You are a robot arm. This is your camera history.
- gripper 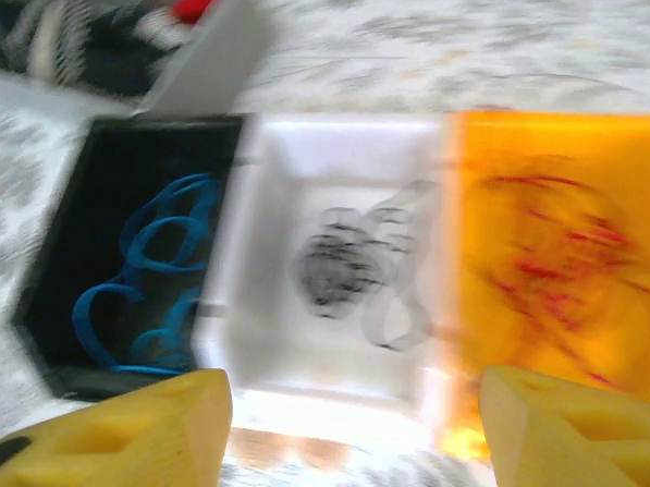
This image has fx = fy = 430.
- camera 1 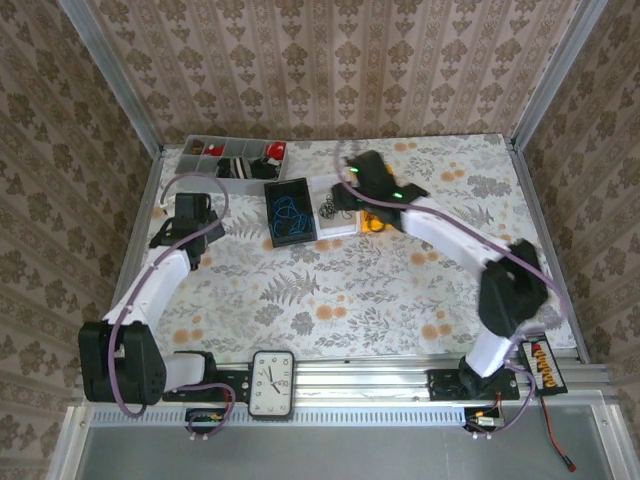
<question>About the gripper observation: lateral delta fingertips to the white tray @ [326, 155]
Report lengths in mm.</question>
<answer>left by 16 mm</answer>
